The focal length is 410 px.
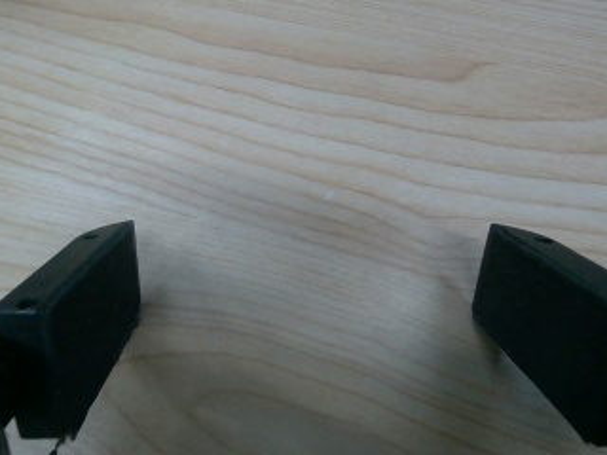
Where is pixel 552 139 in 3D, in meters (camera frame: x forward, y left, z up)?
(0.134, -0.076, 0.027)

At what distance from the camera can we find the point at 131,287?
0.274 ft

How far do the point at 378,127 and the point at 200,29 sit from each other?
0.246 feet

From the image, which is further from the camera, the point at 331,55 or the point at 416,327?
the point at 331,55

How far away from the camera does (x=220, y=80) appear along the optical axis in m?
0.14

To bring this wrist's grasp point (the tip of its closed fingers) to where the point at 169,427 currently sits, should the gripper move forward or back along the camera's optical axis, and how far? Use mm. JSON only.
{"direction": "back", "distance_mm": 23}

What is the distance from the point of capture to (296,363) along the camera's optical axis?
98 mm

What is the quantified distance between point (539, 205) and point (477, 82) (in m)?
0.05

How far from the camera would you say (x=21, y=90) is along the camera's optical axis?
12.8 cm

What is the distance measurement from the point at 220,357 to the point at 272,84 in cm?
8.9

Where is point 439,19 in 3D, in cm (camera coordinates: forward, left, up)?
(15.7, -5.0, 7.7)

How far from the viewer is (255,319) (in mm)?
102

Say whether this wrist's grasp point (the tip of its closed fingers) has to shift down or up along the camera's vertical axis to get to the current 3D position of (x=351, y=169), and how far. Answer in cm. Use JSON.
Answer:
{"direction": "up", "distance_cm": 2.3}

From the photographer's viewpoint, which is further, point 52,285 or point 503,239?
point 503,239

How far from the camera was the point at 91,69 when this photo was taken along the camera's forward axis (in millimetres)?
135

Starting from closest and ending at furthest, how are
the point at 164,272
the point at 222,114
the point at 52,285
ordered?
the point at 52,285 → the point at 164,272 → the point at 222,114

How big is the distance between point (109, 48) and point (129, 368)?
11.1 cm

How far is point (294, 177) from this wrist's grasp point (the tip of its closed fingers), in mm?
22

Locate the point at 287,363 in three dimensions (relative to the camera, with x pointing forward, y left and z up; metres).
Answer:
(0.098, 0.004, -0.032)

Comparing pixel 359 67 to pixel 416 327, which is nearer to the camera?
pixel 416 327

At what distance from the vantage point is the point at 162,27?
0.479ft

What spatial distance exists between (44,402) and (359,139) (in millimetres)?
104

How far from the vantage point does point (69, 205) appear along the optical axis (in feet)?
0.36

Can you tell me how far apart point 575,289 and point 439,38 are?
0.371 feet

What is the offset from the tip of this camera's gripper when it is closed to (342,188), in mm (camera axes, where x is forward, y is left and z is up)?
(7, -13, 18)

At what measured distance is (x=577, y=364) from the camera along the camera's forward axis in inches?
2.75

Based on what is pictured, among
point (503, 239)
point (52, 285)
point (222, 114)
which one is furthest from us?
point (222, 114)
